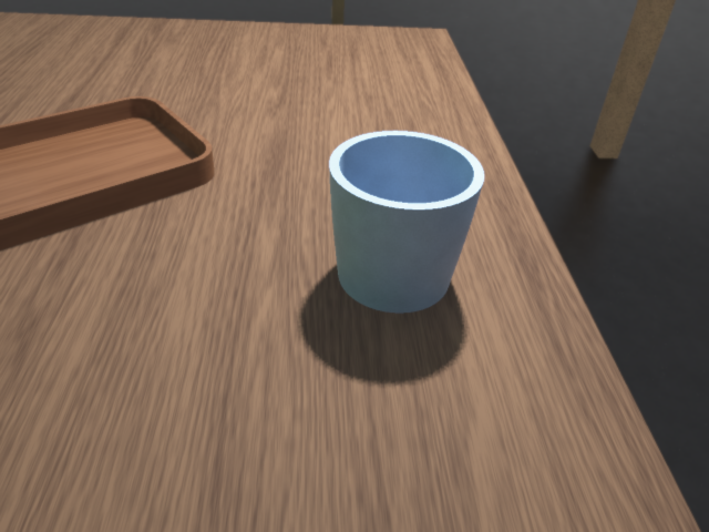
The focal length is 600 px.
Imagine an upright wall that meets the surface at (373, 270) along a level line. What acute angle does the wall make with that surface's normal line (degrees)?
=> ~84°.
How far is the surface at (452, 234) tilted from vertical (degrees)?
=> ~5°.
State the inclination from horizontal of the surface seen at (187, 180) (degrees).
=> ~90°.
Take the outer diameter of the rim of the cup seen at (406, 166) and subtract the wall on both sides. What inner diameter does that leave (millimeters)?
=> ~64 millimetres.
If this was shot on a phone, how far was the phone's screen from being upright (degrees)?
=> ~39°.
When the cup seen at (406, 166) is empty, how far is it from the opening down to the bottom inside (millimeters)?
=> ~58 millimetres.
